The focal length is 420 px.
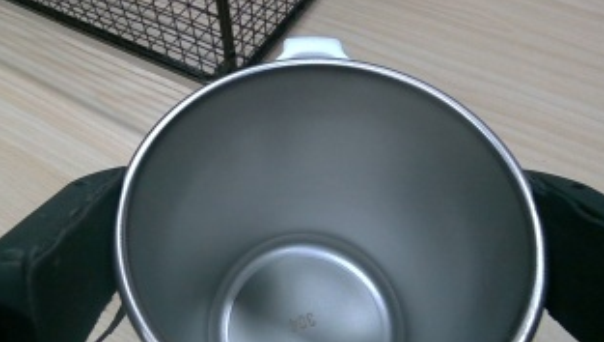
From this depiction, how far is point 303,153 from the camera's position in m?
0.11

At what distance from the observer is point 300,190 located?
4.71 inches

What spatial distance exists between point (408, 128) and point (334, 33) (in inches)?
8.20

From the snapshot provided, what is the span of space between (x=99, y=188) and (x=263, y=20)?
23.6cm

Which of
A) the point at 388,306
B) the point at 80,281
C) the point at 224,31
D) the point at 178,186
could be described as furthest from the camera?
the point at 224,31

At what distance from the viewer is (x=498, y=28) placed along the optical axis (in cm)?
30.0

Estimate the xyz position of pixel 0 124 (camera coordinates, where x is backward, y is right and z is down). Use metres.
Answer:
(-0.241, -0.181, -0.028)

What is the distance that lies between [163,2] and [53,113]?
0.12 metres

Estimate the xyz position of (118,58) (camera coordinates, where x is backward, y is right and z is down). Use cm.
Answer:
(-27.3, -12.3, -7.5)

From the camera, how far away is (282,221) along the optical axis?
0.12 m

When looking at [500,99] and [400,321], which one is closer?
[400,321]

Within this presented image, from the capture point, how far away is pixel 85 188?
0.253 ft

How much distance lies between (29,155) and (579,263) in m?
0.26

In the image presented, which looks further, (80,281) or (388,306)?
(388,306)

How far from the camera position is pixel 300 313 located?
11.7 cm

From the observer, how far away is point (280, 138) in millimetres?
107

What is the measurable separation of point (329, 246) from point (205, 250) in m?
0.04

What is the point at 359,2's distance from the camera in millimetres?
311

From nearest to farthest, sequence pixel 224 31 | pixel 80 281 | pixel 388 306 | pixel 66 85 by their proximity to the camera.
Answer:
pixel 80 281 → pixel 388 306 → pixel 224 31 → pixel 66 85

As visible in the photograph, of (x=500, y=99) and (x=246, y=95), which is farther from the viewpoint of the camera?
(x=500, y=99)

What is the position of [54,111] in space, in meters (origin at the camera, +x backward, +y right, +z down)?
(-0.248, -0.152, -0.037)

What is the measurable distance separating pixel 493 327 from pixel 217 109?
7.3 cm

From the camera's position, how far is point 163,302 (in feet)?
0.29
